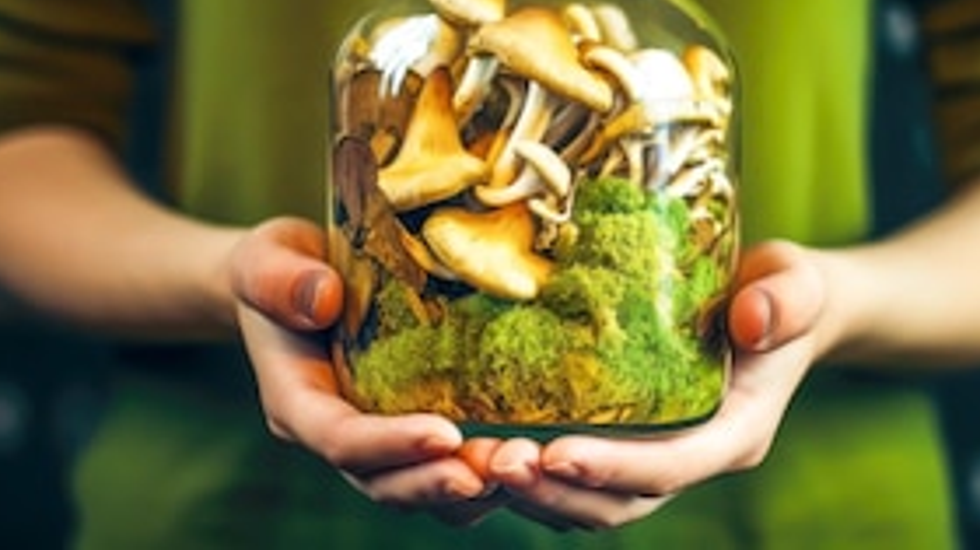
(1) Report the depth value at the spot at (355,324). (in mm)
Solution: 1592 mm.
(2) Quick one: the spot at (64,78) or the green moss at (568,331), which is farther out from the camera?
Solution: The spot at (64,78).
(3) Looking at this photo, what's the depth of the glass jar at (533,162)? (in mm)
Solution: 1534 mm.
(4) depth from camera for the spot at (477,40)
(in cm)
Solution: 155.3 cm.
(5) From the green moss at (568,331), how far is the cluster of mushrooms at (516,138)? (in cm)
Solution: 6.3 cm.
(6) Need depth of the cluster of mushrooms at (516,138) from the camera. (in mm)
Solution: 1538 mm.
